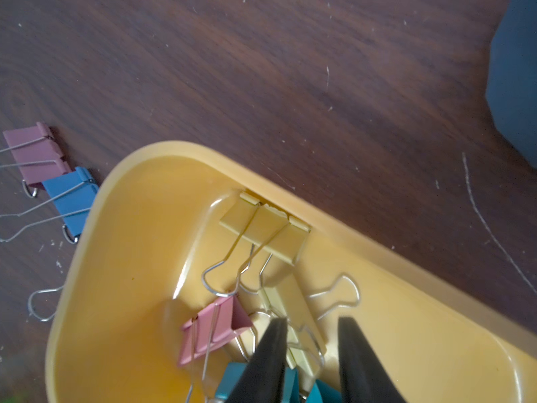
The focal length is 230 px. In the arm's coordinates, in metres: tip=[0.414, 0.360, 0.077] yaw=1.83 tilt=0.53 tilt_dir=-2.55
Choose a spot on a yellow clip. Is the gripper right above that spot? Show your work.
Yellow clip: pixel (292, 304)
Spot straight below the gripper: (319, 290)
Error right in the picture: about -0.016 m
Error up in the picture: about -0.005 m
Picture right, in the arm's axes = (cos(yaw), sin(yaw)) = (cos(1.83), sin(1.83)) = (-0.256, 0.967)
Picture up, in the arm's axes = (-sin(yaw), cos(yaw)) = (-0.967, -0.256)
Move = error right * picture right + error up * picture up = -0.016 * (-0.256, 0.967) + (-0.005) * (-0.967, -0.256) = (0.009, -0.014) m
New position = tip + move = (0.414, 0.360) + (0.009, -0.014) = (0.423, 0.346) m
Length of the move = sqrt(0.009^2 + (-0.014)^2) = 0.017 m
Lined up (within 0.02 m)? 0.017 < 0.02, so yes
